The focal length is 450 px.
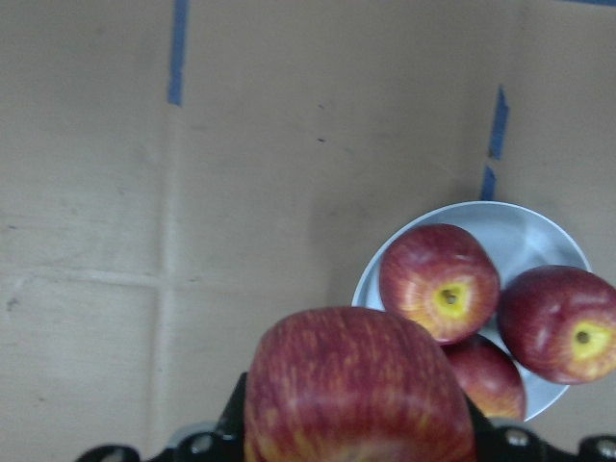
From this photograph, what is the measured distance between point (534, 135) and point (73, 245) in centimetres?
35.4

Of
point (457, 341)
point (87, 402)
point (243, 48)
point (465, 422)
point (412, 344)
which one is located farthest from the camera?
point (87, 402)

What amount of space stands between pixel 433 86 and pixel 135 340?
0.30 m

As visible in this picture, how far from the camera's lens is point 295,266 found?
0.34 m

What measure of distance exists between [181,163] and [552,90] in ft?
0.90

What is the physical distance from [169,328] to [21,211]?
0.462ft

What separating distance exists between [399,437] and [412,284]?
0.16 m

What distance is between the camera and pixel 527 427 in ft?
0.37

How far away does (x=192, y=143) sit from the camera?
326mm

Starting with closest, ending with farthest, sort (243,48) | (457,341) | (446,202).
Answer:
(457,341) → (243,48) → (446,202)

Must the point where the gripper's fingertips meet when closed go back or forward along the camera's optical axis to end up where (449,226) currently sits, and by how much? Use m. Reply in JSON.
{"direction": "forward", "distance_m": 0.129}

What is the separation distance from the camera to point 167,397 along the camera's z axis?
1.184 ft

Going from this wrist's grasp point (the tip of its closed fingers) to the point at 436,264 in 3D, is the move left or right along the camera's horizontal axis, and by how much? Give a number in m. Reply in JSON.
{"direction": "right", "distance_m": 0.065}

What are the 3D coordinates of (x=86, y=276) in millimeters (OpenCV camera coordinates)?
(-171, 34, 342)

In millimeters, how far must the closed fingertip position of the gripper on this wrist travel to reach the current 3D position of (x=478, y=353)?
176

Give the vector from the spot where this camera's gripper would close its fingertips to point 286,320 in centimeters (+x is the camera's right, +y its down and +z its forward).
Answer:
(-2.1, -2.5, 0.3)

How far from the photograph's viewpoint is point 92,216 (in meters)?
0.33

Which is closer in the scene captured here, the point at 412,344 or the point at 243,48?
the point at 412,344

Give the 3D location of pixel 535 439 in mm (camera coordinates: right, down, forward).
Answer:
(55, 51, 109)

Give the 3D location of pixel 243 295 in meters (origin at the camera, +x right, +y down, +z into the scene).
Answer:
(-0.051, 0.049, 0.347)

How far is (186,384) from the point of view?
0.36m

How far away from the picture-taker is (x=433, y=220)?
1.041ft

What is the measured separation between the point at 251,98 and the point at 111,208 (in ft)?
0.43

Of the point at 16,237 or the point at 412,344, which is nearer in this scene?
the point at 412,344

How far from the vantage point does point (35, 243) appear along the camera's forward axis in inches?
13.27

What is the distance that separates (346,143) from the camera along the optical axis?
327 mm

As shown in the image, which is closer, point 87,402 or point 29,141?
point 29,141
